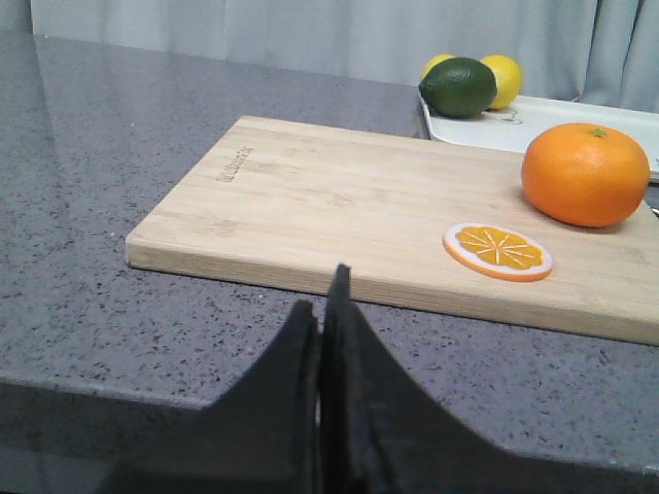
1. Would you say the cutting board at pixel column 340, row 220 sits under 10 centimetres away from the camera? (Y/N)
N
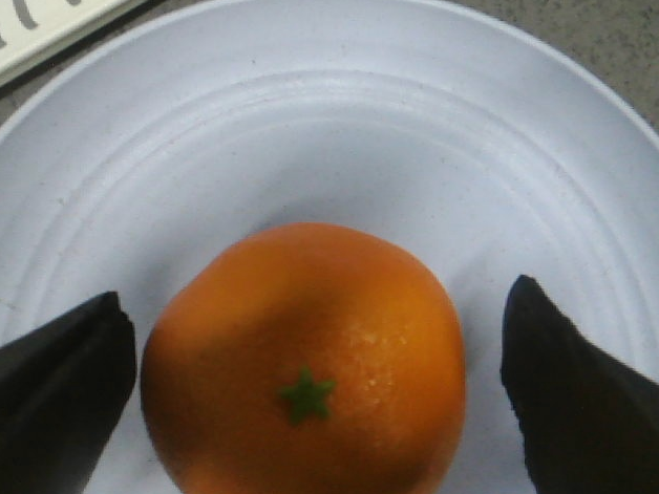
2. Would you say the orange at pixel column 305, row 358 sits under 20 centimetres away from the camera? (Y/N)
Y
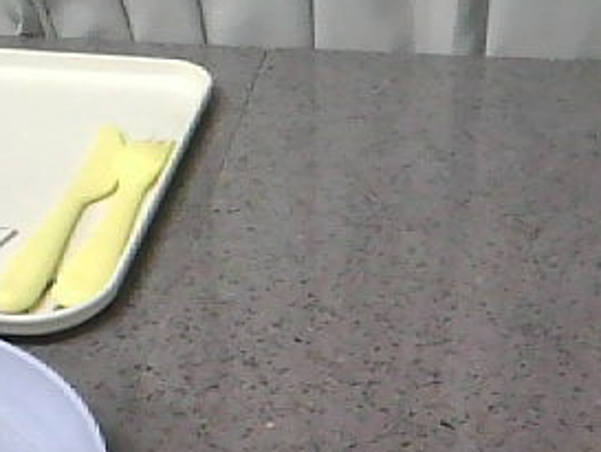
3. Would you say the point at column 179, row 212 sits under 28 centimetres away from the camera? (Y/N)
N
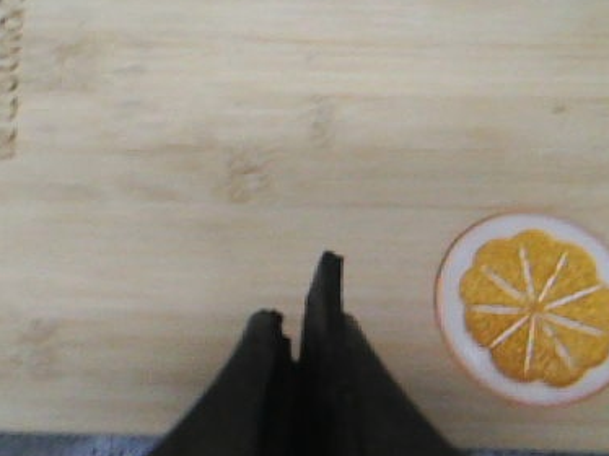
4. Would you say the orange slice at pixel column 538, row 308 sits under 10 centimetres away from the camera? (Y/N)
N
